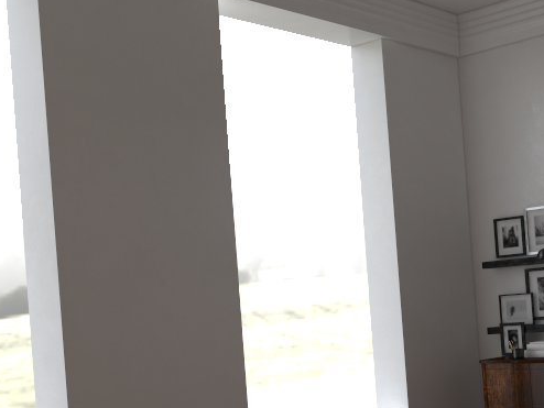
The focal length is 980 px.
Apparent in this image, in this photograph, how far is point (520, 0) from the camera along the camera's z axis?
7.67 m

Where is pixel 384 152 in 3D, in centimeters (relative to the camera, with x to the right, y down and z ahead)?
(84, -38, 733)

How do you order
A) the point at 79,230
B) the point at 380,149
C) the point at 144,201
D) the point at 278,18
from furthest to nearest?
the point at 380,149, the point at 278,18, the point at 144,201, the point at 79,230

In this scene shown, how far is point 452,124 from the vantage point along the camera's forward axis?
794 centimetres

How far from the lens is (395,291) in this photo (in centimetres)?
721

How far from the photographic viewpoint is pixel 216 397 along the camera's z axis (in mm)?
5774

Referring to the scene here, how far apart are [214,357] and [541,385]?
7.96ft

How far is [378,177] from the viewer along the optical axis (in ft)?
24.2

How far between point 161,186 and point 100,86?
65cm

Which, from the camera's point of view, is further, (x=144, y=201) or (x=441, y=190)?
(x=441, y=190)

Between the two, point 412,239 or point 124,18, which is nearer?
point 124,18

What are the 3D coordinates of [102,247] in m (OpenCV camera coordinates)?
(-0.91, 0.24, 5.35)

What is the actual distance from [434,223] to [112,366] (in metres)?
3.23

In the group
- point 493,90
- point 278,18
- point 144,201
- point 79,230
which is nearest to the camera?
point 79,230

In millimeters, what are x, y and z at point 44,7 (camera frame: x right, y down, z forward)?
(-1175, -1013, 5309)

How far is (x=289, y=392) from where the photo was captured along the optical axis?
2486 cm

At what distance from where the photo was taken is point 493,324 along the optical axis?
25.5ft

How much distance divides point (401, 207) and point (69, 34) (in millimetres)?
2949

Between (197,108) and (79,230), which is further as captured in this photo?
(197,108)

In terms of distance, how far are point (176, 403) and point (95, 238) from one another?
1058mm

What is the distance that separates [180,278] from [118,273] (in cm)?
43

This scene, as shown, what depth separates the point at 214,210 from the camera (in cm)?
597

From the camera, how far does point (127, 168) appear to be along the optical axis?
18.2 feet
